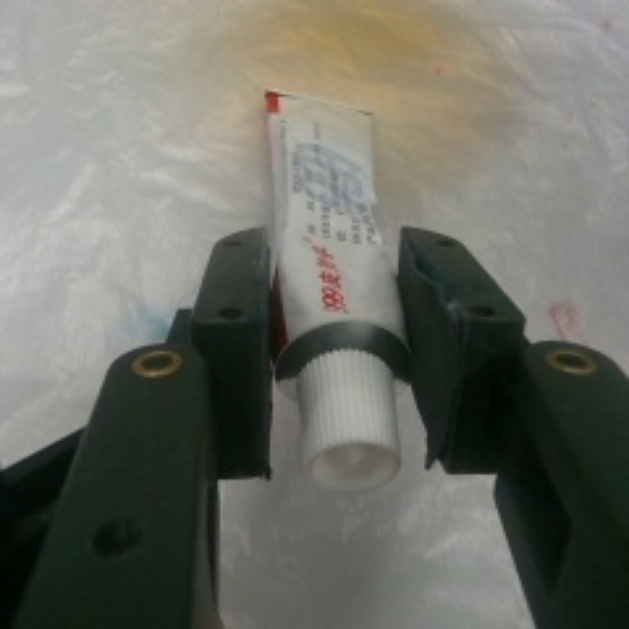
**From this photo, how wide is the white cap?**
1.4 centimetres.

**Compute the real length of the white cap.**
2.2 centimetres.

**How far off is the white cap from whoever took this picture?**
9.0 centimetres.

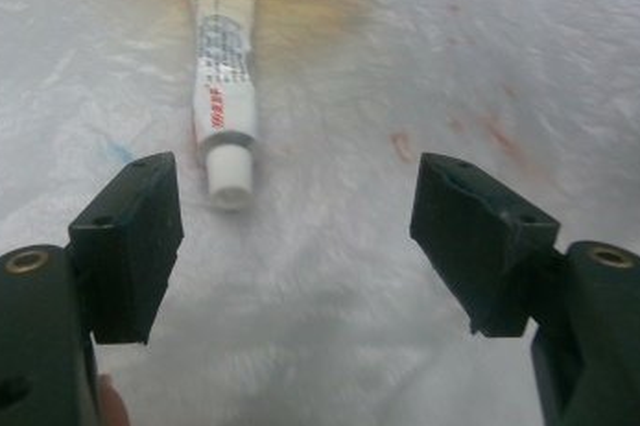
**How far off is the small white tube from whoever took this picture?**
16.0 centimetres.

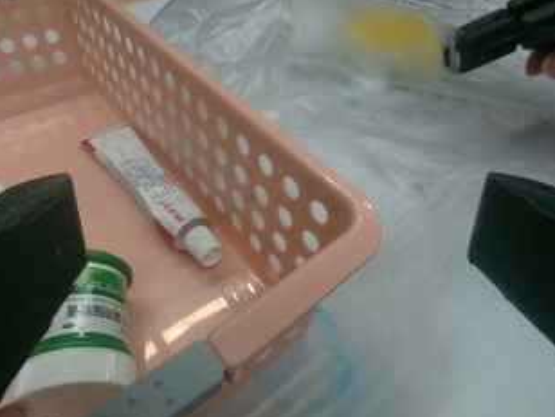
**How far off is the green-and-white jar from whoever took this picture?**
12.8 centimetres.

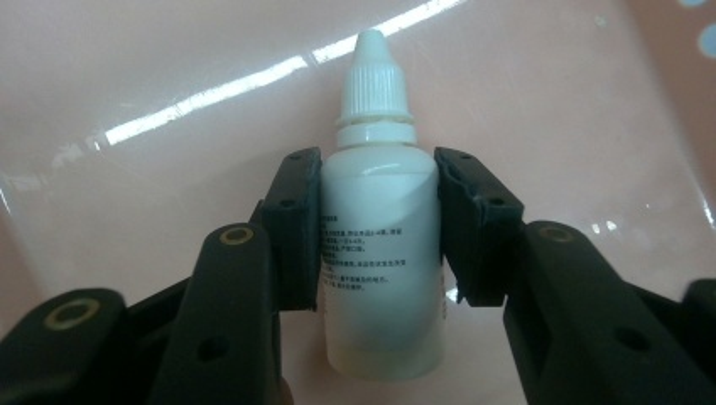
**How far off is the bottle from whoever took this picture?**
8.2 centimetres.

